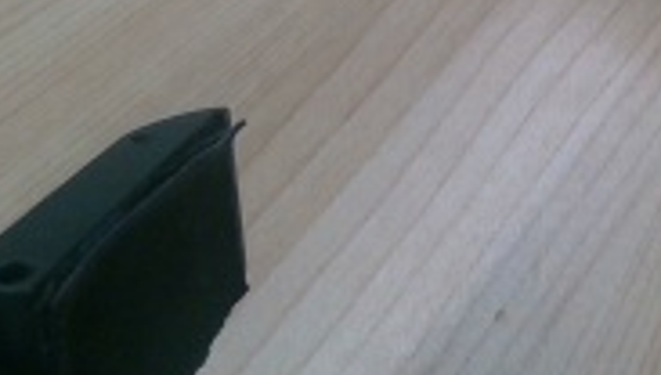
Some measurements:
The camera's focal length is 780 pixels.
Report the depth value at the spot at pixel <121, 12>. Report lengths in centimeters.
20.9 centimeters.
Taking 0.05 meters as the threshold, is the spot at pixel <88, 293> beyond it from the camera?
Yes.
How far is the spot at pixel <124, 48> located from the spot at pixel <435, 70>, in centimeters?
7.7 centimeters.
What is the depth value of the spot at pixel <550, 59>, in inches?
7.1 inches.
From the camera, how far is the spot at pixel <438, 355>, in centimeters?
15.7 centimeters.
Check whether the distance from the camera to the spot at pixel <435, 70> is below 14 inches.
Yes.
